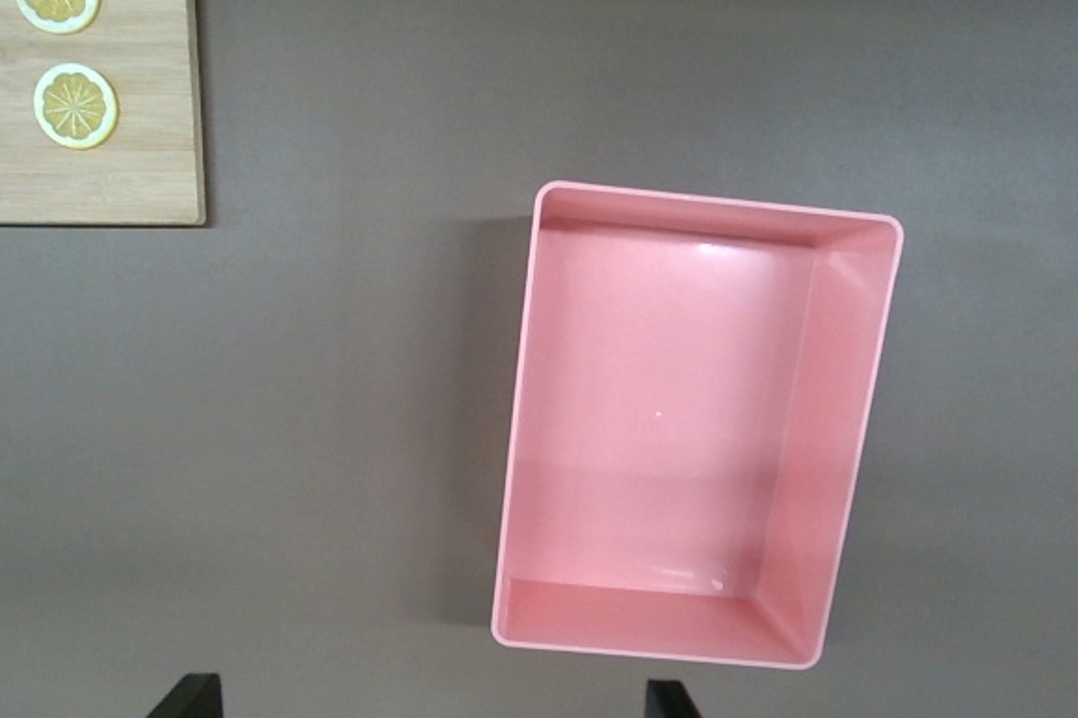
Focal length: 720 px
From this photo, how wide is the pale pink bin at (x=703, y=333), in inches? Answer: around 9.9 in
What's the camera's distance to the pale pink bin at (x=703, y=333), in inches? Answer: around 22.5 in
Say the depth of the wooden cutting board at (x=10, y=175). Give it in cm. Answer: around 53.8 cm
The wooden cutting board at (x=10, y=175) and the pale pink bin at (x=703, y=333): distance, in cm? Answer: around 54.6 cm
